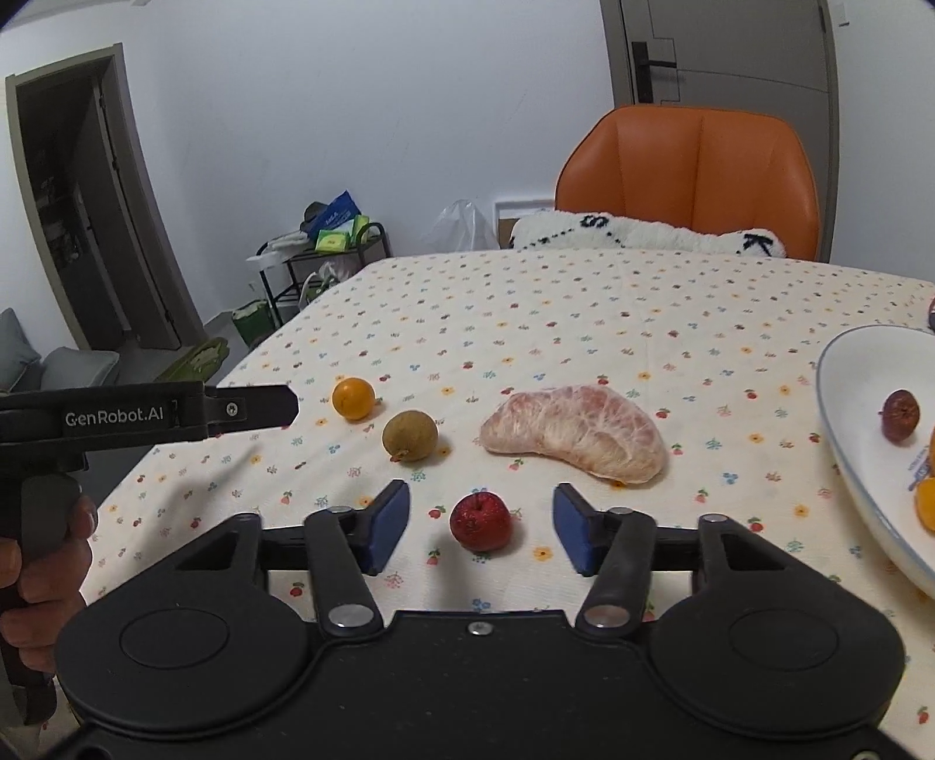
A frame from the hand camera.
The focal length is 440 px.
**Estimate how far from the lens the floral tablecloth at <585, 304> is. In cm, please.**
approx. 33.8 centimetres

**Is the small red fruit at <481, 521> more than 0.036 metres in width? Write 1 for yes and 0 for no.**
0

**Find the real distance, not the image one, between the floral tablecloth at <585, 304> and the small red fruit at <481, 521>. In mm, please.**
approx. 225 millimetres

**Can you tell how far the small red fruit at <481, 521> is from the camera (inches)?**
approx. 6.5 inches

